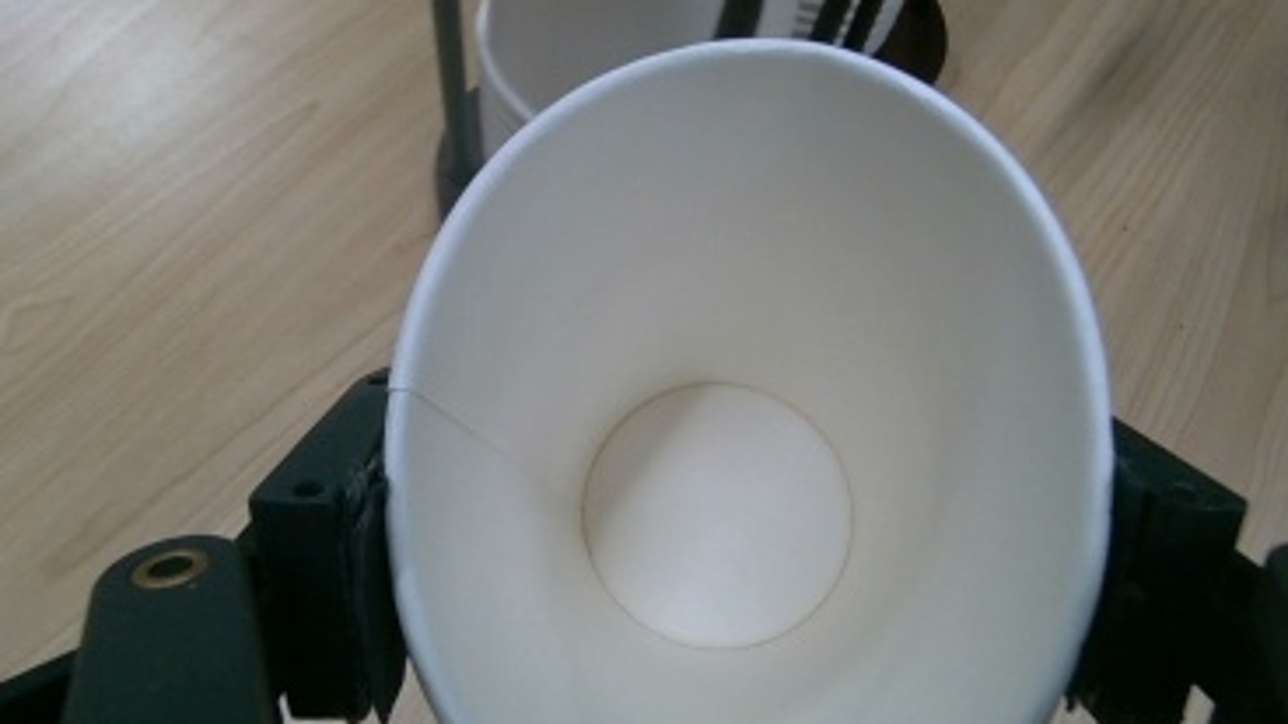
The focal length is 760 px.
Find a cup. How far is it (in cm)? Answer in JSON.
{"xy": [747, 452], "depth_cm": 13.9}
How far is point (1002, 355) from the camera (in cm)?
8.3
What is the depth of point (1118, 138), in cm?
27.2
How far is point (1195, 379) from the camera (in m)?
0.232
